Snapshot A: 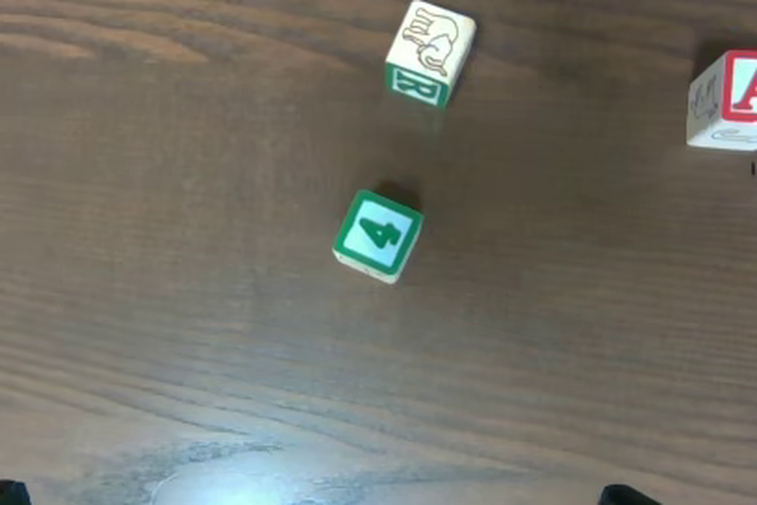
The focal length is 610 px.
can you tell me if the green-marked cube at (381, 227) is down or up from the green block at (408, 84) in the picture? down
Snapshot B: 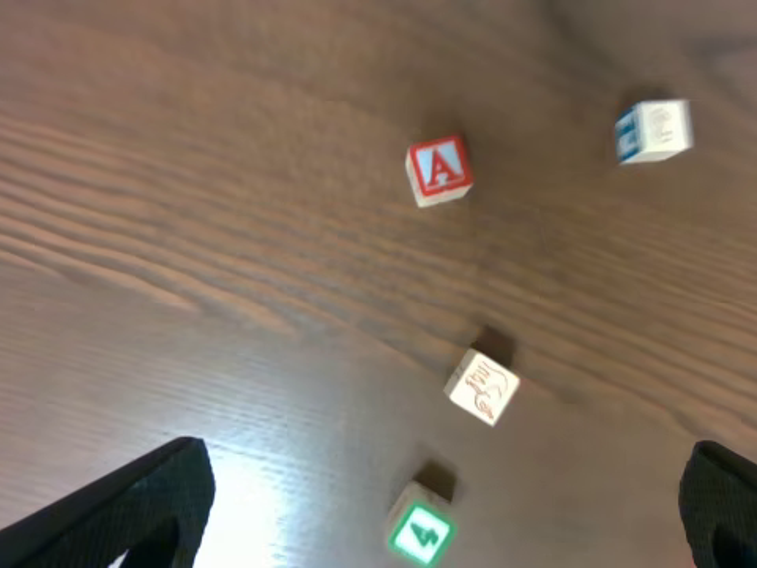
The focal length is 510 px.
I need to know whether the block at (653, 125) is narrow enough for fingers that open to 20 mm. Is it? no
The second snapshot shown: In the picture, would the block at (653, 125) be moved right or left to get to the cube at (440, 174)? left
